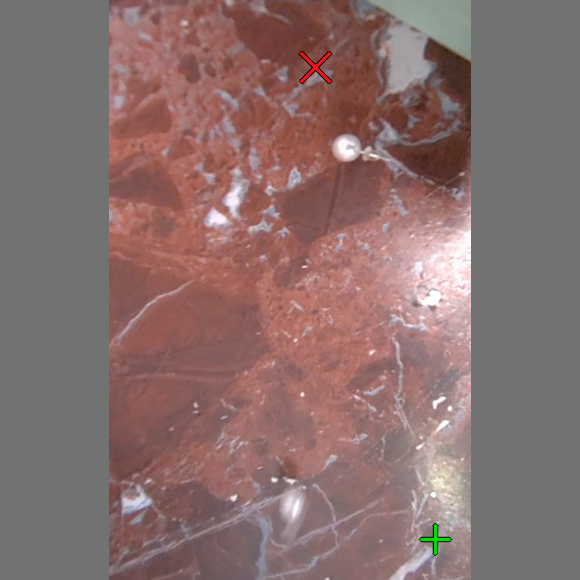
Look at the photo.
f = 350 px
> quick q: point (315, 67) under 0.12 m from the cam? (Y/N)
Y
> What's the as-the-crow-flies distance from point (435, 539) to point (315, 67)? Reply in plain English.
I'd say 0.190 m.
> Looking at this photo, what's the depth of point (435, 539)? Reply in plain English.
Approximately 0.166 m.
